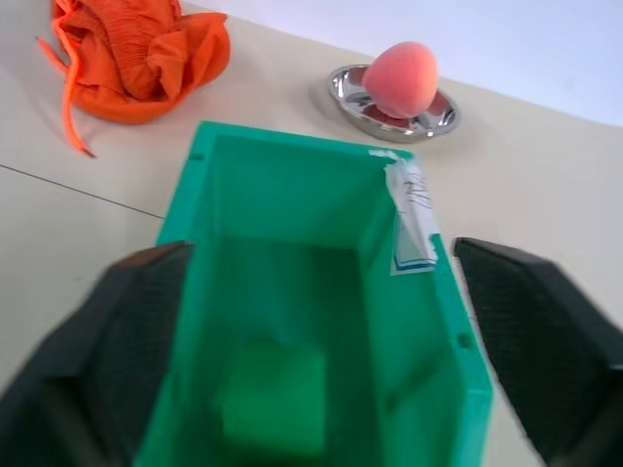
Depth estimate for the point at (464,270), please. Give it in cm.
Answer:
9.8
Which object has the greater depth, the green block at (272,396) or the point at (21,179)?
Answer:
point at (21,179)
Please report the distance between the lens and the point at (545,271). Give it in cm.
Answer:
7.3
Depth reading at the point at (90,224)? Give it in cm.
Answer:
26.5
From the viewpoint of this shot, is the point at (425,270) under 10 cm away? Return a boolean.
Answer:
false
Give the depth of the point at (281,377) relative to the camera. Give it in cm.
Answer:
17.9
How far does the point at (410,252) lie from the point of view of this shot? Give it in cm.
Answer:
19.2
